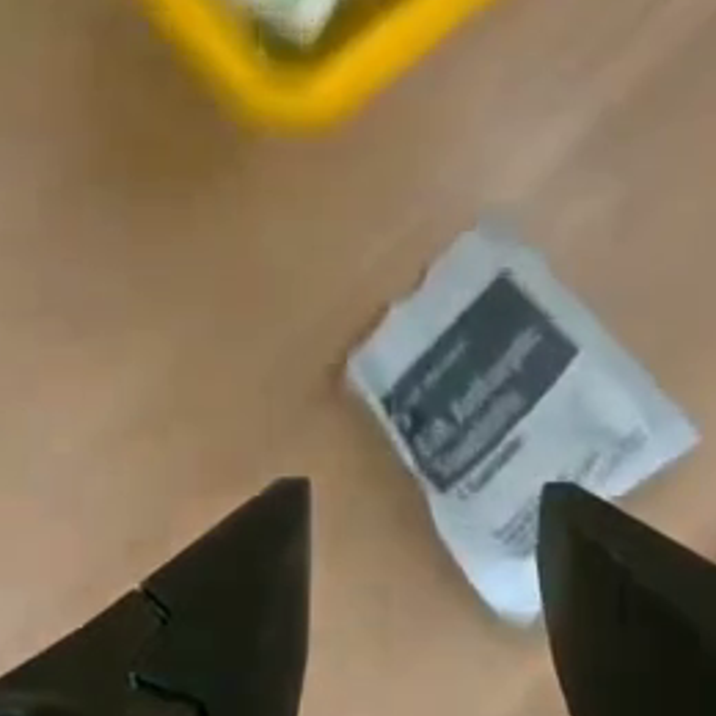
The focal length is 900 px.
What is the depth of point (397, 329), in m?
0.15
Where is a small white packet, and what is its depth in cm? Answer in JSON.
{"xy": [516, 403], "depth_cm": 15.7}
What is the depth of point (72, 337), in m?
0.14
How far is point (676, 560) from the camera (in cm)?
8.2
